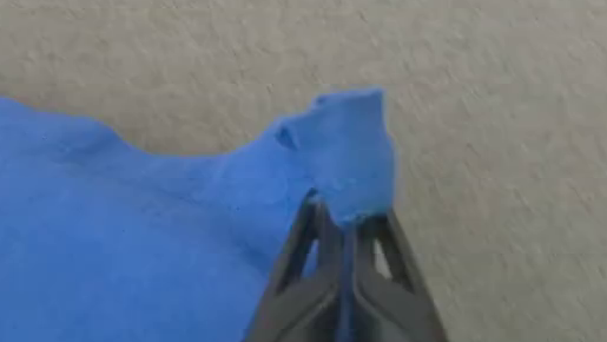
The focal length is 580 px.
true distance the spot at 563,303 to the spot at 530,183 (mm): 44
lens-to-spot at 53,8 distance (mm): 229
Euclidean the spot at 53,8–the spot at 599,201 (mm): 222
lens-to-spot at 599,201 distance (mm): 213
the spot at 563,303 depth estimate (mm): 196
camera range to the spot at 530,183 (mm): 212
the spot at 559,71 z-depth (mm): 237
